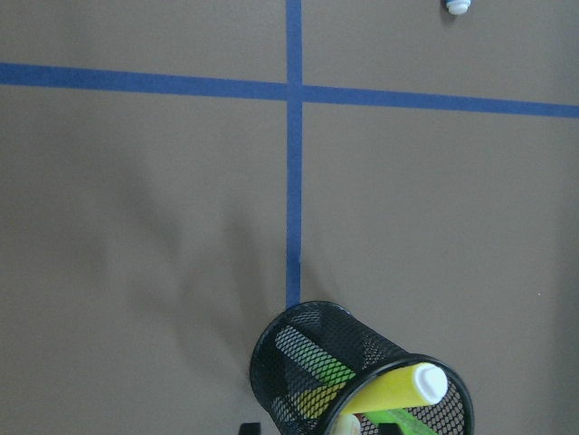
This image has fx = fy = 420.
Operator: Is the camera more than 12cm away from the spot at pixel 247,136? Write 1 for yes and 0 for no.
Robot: 1
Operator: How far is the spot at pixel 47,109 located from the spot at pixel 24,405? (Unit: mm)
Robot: About 151mm apart.
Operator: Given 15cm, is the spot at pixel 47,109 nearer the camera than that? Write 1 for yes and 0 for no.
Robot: 0
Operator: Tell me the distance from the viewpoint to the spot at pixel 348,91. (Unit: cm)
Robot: 26.5cm or so.
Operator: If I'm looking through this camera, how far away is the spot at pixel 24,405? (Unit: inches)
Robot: 8.5in or so.
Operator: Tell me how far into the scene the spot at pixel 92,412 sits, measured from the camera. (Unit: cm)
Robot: Roughly 22.9cm.
